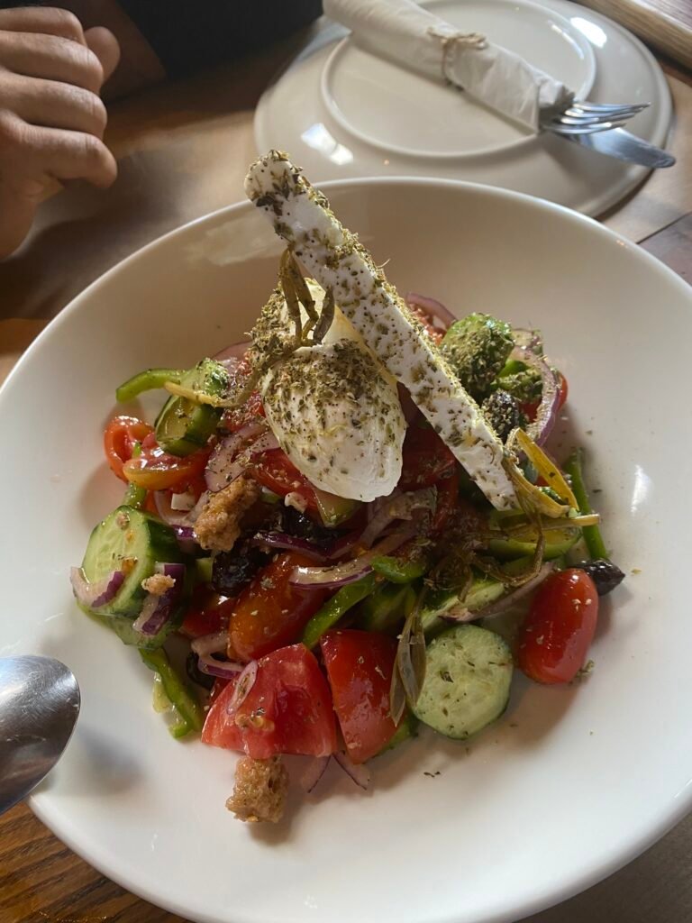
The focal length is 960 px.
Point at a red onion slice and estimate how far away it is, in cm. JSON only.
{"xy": [350, 566], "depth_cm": 39.0}
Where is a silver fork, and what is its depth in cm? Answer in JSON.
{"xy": [590, 117], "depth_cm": 51.9}
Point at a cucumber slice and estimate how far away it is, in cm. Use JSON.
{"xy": [465, 681], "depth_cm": 37.0}
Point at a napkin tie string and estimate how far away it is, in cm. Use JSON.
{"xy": [454, 42], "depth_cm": 55.6}
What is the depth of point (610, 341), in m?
0.435
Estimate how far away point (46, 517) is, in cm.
42.6
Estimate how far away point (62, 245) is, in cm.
56.8
